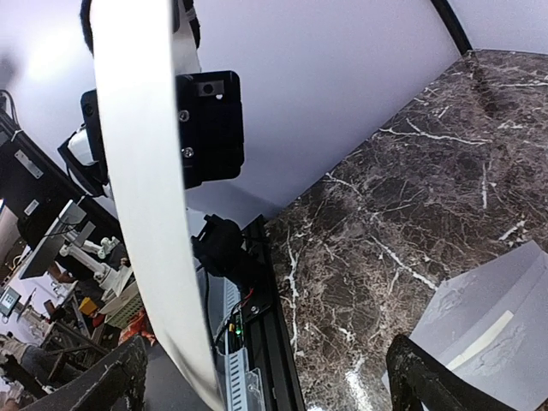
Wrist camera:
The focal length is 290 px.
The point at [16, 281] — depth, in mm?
2479 mm
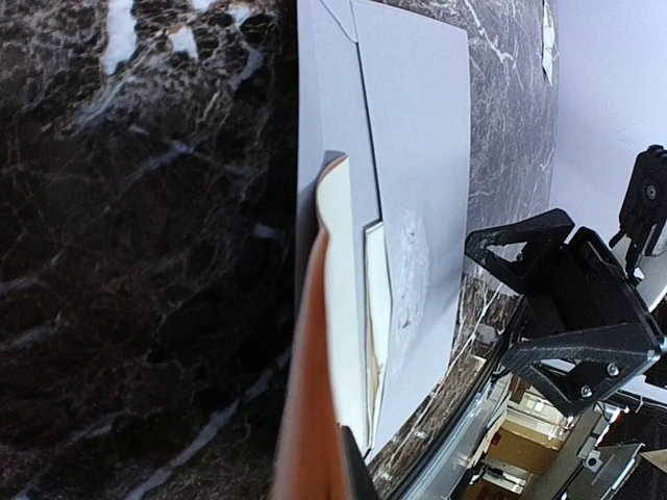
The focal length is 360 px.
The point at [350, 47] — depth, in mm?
93 mm
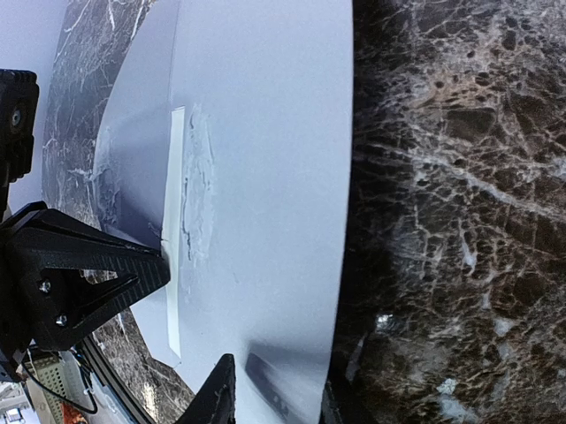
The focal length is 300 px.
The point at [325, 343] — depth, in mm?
88 mm
